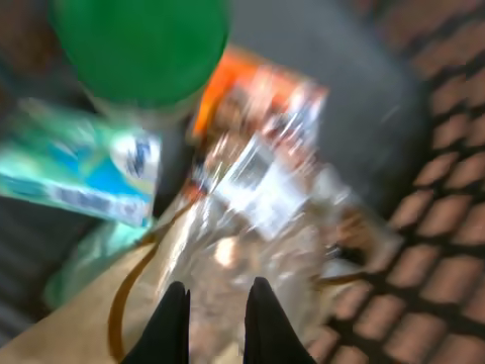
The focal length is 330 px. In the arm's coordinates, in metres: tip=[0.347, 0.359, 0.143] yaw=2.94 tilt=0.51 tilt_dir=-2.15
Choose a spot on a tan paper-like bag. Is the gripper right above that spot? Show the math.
Tan paper-like bag: pixel (86, 324)
Going straight down, the gripper lands at: (177, 252)
Offset right in the image: about -0.043 m
Offset up in the image: about -0.031 m
Image right, in the arm's axes = (cos(yaw), sin(yaw)) = (cos(2.94), sin(2.94)) = (-0.980, 0.200)
Image up, in the arm's axes = (-sin(yaw), cos(yaw)) = (-0.200, -0.980)
Move = offset right * image right + offset up * image up = -0.043 * (-0.980, 0.200) + (-0.031) * (-0.200, -0.980) = (0.048, 0.022) m
New position = tip + move = (0.347, 0.359) + (0.048, 0.022) = (0.395, 0.381) m
Length of the move = sqrt(0.048^2 + 0.022^2) = 0.053 m
Lined up (within 0.02 m)? 0.053 >= 0.02, so no
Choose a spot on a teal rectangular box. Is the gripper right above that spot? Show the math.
Teal rectangular box: pixel (71, 166)
Going straight down, the gripper lands at: (177, 252)
Offset right in the image: about -0.052 m
Offset up in the image: about 0.043 m
Image right, in the arm's axes = (cos(yaw), sin(yaw)) = (cos(2.94), sin(2.94)) = (-0.980, 0.200)
Image up, in the arm's axes = (-sin(yaw), cos(yaw)) = (-0.200, -0.980)
Move = offset right * image right + offset up * image up = -0.052 * (-0.980, 0.200) + 0.043 * (-0.200, -0.980) = (0.042, -0.053) m
New position = tip + move = (0.347, 0.359) + (0.042, -0.053) = (0.389, 0.306) m
Length of the move = sqrt(0.042^2 + (-0.053)^2) = 0.068 m
Lined up (within 0.02 m)? 0.068 >= 0.02, so no
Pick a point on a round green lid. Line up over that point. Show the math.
Round green lid: pixel (140, 46)
Going straight down, the gripper lands at: (177, 252)
Offset right in the image: about -0.019 m
Offset up in the image: about 0.088 m
Image right, in the arm's axes = (cos(yaw), sin(yaw)) = (cos(2.94), sin(2.94)) = (-0.980, 0.200)
Image up, in the arm's axes = (-sin(yaw), cos(yaw)) = (-0.200, -0.980)
Move = offset right * image right + offset up * image up = -0.019 * (-0.980, 0.200) + 0.088 * (-0.200, -0.980) = (0.001, -0.090) m
New position = tip + move = (0.347, 0.359) + (0.001, -0.090) = (0.348, 0.269) m
Length of the move = sqrt(0.001^2 + (-0.090)^2) = 0.090 m
Lined up before moving (within 0.02 m)? 0.090 >= 0.02, so no
